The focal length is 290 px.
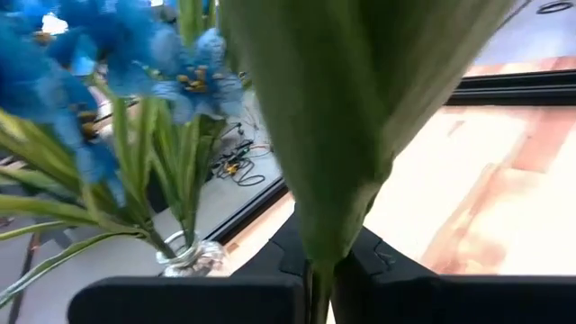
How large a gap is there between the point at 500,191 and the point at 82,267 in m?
2.631

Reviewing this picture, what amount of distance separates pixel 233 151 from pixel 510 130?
2792 mm

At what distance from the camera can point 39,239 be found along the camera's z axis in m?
2.808

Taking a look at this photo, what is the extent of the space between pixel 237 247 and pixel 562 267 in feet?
1.024

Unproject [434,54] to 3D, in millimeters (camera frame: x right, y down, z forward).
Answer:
(26, -20, 52)

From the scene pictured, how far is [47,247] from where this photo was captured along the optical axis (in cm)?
257.9

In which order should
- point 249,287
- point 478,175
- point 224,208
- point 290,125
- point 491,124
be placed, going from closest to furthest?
point 249,287
point 290,125
point 478,175
point 491,124
point 224,208

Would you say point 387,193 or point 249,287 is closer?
point 249,287

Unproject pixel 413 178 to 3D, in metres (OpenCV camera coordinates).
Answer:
(0.152, 0.017, 0.359)

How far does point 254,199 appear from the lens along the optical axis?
425 mm

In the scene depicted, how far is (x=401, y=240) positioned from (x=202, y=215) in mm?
2056

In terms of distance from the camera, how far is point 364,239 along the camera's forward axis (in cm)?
7.5

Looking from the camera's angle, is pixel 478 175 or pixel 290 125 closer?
pixel 290 125

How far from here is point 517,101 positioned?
41.1cm

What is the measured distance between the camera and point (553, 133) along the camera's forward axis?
1.106 feet

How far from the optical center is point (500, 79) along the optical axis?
1.496ft

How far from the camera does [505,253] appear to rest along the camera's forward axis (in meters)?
0.238

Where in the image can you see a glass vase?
[184, 256]
